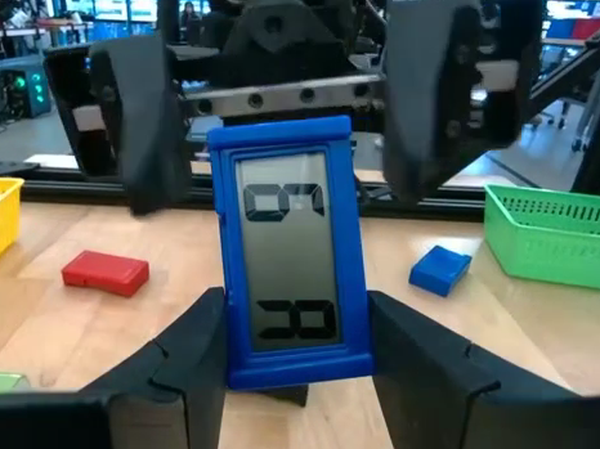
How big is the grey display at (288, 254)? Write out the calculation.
Real size ~ 4.4 cm
Opposite edges: (279, 157), (297, 346)
Apparent size = sqrt((297 - 279)**2 + (346 - 157)**2) = 190 px
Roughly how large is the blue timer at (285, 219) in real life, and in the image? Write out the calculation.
Real size ~ 5.9 cm
Opposite edges: (277, 123), (301, 383)
Apparent size = sqrt((301 - 277)**2 + (383 - 123)**2) = 261 px
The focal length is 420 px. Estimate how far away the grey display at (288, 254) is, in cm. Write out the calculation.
Depth = focal length * real size / apparent size = 420 * 4.4 / 190 = 9.7 cm
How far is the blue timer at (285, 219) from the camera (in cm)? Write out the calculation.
Depth = focal length * real size / apparent size = 420 * 5.9 / 261 = 9.5 cm
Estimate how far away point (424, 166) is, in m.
0.09
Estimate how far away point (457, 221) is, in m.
0.49
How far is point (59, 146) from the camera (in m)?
3.27
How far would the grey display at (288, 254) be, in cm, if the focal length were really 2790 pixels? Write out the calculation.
Depth = focal length * real size / apparent size = 2790 * 4.4 / 190 = 64.6 cm
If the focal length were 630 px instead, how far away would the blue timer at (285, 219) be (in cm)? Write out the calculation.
Depth = focal length * real size / apparent size = 630 * 5.9 / 261 = 14.2 cm
